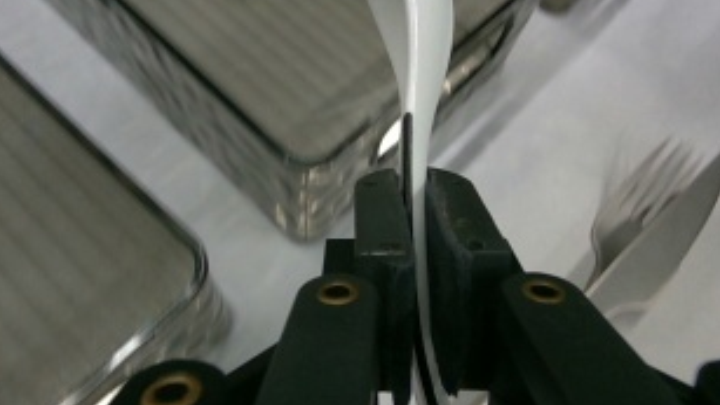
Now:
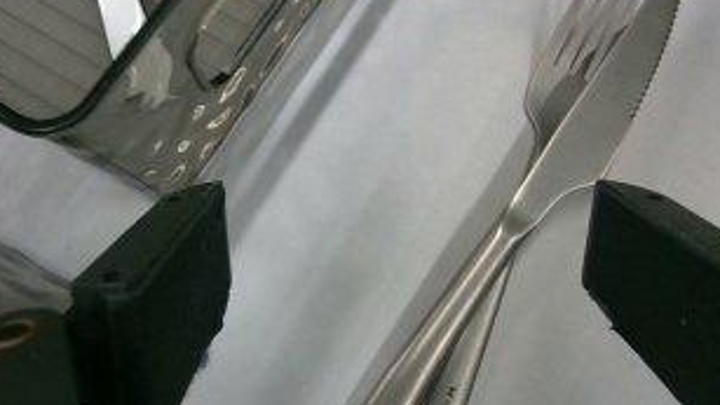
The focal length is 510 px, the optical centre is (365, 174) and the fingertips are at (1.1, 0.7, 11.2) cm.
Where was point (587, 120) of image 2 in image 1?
[642, 256]
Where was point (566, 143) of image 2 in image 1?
[624, 270]
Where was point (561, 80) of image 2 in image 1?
[623, 222]
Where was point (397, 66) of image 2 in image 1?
[496, 180]
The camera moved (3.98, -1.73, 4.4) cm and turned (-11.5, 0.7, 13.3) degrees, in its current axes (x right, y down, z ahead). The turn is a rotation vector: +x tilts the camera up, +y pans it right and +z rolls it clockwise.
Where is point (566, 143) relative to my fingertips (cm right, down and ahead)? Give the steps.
Match in image 1: (624, 270)
Lens distortion: small
With the camera's turn undone = (624, 270) rotated by (11.5, -0.7, -13.3) degrees = (618, 107)
Shift in x = 618 − 566 = 52 px
Pixels from centre = 618 − 365 = 253 px
Depth = (focal length × move right − pixels from centre × move ahead) / shift = (510 × 3.98 − 253 × 4.4) / 52 = (2029.8 − 1113.2) / 52 = 916.6 / 52 = 17.6 cm
Right of the camera = (x − centre x) × depth / focal length = (566 − 365) × 17.6 / 510 = 6.9 cm
Down from the camera = (y − centre y) × depth / focal length = (143 − 174) × 17.6 / 510 = -1.1 cm
Offset = (right, down, depth) − fingertips = (6.9, -1.1, 17.6) − (1.1, 0.7, 11.2) = (5.8, -1.8, 6.4) cm
Would closing now pinch that exact spot? no
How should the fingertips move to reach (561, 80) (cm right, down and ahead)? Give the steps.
Match in image 1: (623, 222)
Lens distortion: small
With the camera's turn undone = (623, 222) rotated by (11.5, -0.7, -13.3) degrees = (611, 60)
Shift in x = 611 − 561 = 50 px
Pixels from centre = 611 − 365 = 246 px
Depth = (focal length × move right − pixels from centre × move ahead) / shift = (510 × 3.98 − 246 × 4.4) / 50 = (2029.8 − 1082.4) / 50 = 947.4 / 50 = 18.9 cm
Right of the camera = (x − centre x) × depth / focal length = (561 − 365) × 18.9 / 510 = 7.3 cm
Down from the camera = (y − centre y) × depth / focal length = (80 − 174) × 18.9 / 510 = -3.5 cm
Offset = (right, down, depth) − fingertips = (7.3, -3.5, 18.9) − (1.1, 0.7, 11.2) = (6.2, -4.2, 7.7) cm
Would closing now pinch that exact spot? no
